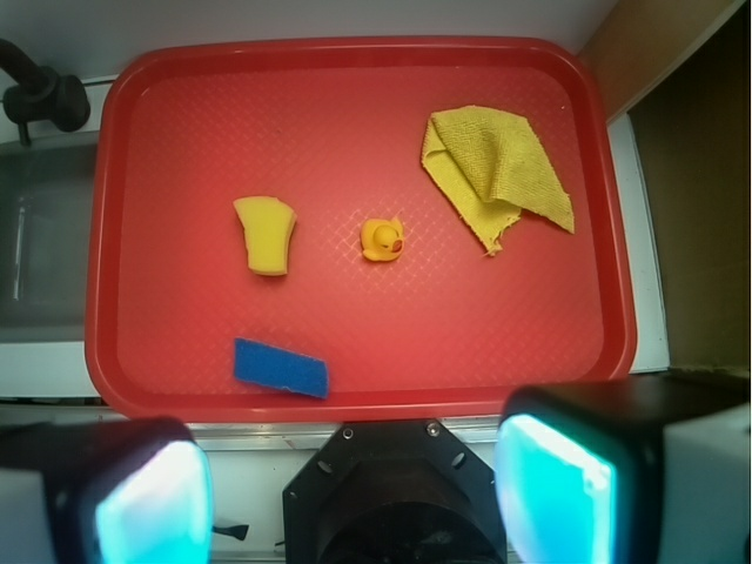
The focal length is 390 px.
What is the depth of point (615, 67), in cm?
28.6
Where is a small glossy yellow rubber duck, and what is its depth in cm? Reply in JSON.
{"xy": [383, 239], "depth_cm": 27.6}
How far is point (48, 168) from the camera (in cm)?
30.9
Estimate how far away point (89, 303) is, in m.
0.279
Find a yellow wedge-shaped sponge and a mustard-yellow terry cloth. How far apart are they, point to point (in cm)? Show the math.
Yellow wedge-shaped sponge: at (267, 233), depth ≈ 27.2 cm
Mustard-yellow terry cloth: at (499, 172), depth ≈ 27.1 cm
Difference in the image plane ≈ 17.0 cm
Depth difference = 27.2 - 27.1 = 0.1 cm
Straight-line distance = sqrt(difference in the image plane^2 + depth difference^2) = sqrt(17.0^2 + 0.1^2) = 17.0 cm
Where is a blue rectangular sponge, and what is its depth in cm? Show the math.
Location: (279, 367)
Opposite edges: (233, 358), (328, 379)
Span in pixels = sqrt((328 - 233)^2 + (379 - 358)^2) = 97 px
True span ≈ 6.7 cm
Depth = focal length * true span / span in pixels = 390 * 6.7 / 97 = 26.9 cm
